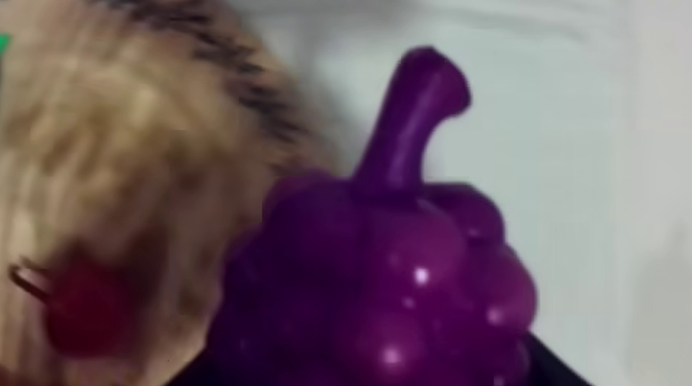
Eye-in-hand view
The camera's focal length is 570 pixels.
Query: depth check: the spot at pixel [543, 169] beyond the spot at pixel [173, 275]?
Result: Yes
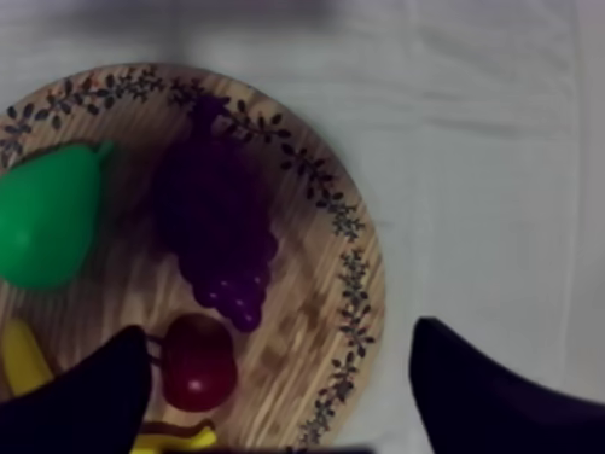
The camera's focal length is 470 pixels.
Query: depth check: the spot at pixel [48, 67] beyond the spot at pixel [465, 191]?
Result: No
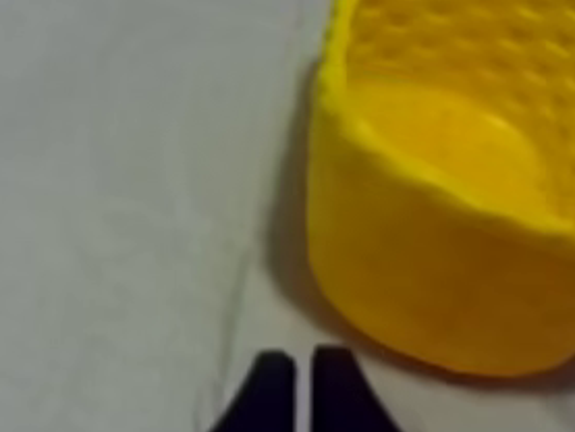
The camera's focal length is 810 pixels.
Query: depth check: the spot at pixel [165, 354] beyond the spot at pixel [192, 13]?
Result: No
